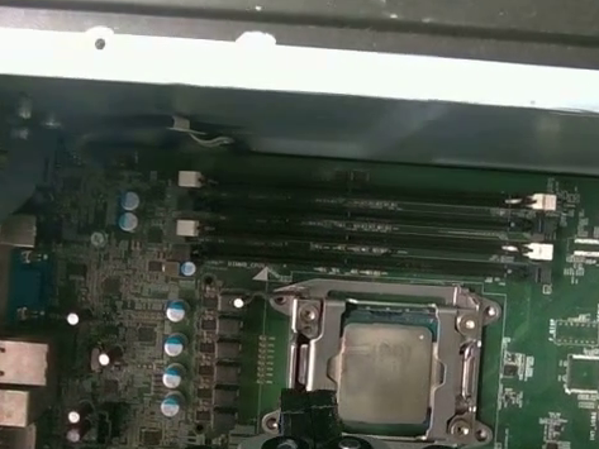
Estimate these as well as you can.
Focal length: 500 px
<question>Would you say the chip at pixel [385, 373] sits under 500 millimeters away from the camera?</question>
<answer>yes</answer>
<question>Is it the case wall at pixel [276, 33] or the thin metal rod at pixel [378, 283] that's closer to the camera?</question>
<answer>the case wall</answer>
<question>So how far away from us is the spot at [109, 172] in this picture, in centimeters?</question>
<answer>21.7 centimeters</answer>
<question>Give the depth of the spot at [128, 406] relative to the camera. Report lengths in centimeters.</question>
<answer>22.0 centimeters</answer>
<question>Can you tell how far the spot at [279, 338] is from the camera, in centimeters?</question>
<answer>22.4 centimeters</answer>
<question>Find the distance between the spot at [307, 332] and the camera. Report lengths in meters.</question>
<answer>0.221 meters</answer>
